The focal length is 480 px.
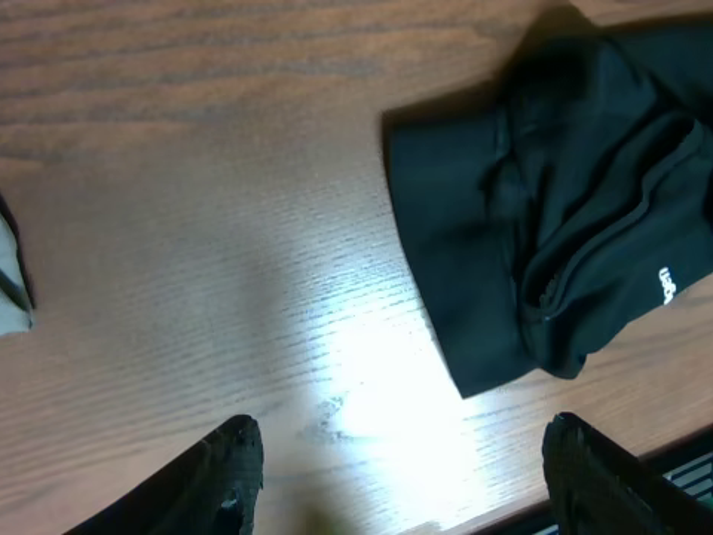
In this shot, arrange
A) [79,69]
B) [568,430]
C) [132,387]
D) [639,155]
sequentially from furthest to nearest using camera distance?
[132,387], [639,155], [79,69], [568,430]

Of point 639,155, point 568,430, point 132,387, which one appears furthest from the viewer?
point 132,387

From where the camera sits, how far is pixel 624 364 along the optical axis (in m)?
0.381

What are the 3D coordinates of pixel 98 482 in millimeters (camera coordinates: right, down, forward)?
(-166, 139, 328)

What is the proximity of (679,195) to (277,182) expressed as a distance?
9.66 inches

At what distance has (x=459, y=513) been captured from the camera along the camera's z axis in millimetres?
402

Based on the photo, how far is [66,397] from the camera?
0.304m

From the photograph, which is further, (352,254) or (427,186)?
(352,254)

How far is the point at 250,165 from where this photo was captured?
27.7 cm

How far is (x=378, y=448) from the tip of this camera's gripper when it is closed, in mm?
285

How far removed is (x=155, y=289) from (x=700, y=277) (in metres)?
0.388

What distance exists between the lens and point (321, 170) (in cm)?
28.5

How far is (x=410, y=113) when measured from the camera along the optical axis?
0.282 metres

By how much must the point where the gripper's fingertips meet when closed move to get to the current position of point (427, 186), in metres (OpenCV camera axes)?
(0.034, -0.082, 0.190)

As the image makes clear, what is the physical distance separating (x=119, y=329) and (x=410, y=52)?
0.232 m

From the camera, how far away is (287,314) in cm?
31.1

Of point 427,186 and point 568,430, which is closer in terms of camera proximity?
point 568,430

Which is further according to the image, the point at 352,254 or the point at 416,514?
the point at 416,514

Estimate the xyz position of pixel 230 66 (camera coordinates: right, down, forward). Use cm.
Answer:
(-6.5, -10.5, 25.8)

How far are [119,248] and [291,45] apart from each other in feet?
0.478

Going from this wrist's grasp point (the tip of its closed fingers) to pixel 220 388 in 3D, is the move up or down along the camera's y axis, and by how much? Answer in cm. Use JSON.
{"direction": "down", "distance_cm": 4.4}

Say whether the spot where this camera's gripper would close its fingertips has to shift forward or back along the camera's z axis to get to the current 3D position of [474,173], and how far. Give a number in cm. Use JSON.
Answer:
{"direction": "forward", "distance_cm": 18.8}

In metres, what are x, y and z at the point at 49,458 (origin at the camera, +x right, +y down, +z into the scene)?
(-0.188, 0.118, 0.315)

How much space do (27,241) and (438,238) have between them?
0.227 meters

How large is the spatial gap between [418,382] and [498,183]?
0.509ft

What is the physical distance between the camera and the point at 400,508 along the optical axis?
1.268ft

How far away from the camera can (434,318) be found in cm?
31.9
